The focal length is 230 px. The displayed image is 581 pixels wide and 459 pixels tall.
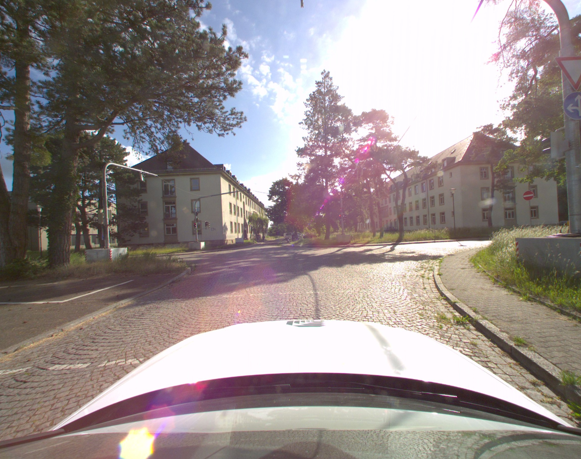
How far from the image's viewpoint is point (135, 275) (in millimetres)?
9779

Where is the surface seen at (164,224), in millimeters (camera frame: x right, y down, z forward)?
(-20138, -842, 38379)

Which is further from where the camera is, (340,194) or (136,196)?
(136,196)

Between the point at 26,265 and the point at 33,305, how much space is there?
6833mm

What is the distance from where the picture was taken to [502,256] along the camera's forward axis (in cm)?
597

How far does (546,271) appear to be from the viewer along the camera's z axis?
4.38 metres

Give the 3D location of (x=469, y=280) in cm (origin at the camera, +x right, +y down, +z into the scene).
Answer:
(473, 135, 592)

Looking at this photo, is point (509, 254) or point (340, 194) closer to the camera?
point (509, 254)

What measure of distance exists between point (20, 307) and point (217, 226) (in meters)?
32.7

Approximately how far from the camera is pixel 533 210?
123 ft

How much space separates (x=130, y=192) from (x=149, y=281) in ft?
98.0

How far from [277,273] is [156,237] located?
118ft

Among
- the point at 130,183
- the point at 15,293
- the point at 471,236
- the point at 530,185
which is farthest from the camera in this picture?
the point at 530,185

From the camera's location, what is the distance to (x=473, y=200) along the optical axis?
37.6m

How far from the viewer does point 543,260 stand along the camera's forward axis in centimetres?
476

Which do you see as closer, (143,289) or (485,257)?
(143,289)

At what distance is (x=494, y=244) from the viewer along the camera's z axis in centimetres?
850

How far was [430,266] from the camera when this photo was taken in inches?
363

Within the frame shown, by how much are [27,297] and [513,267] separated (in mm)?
12739

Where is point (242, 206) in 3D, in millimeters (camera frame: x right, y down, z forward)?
(-10851, -5197, 53476)

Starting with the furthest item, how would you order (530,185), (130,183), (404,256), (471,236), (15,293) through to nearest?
(530,185), (130,183), (471,236), (404,256), (15,293)

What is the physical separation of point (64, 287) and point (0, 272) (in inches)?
199

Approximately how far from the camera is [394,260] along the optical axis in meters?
11.5
